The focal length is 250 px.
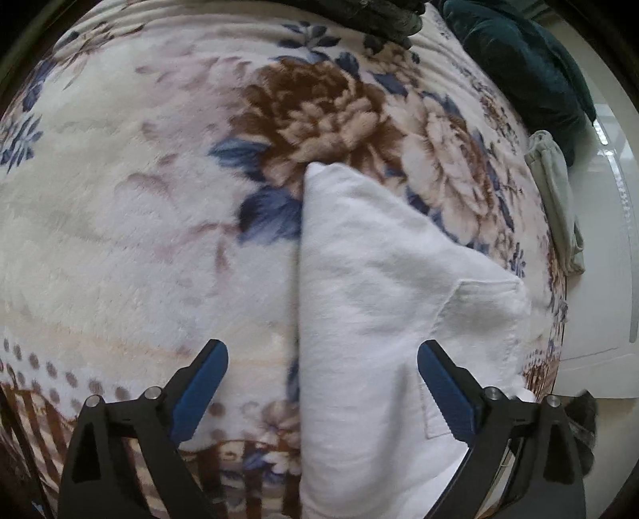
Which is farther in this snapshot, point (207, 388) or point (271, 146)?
point (271, 146)

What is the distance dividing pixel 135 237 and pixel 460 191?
0.28 m

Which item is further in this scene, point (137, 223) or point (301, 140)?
point (301, 140)

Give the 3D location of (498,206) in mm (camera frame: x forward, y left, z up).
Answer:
(257, -237, 87)

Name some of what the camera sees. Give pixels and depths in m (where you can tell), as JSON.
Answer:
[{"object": "teal cover", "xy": [526, 67]}, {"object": "grey-green garment", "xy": [555, 199]}, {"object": "floral blanket", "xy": [139, 191], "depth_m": 0.108}]

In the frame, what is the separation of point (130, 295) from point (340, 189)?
0.455 ft

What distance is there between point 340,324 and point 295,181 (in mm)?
95

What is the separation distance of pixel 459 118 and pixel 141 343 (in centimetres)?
41.0

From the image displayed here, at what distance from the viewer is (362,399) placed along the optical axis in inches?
4.94

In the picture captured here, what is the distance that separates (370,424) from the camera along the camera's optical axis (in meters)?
0.12

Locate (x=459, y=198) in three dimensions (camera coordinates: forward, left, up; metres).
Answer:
(0.219, -0.144, 0.076)

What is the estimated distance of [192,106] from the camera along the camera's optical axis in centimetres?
12.2

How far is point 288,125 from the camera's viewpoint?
15.4 cm

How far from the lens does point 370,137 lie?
18.2 cm

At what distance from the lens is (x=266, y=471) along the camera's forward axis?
0.12 meters

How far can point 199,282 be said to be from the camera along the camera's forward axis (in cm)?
12.2

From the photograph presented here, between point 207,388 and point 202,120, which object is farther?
point 202,120

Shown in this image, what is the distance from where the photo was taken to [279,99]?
15.1 centimetres
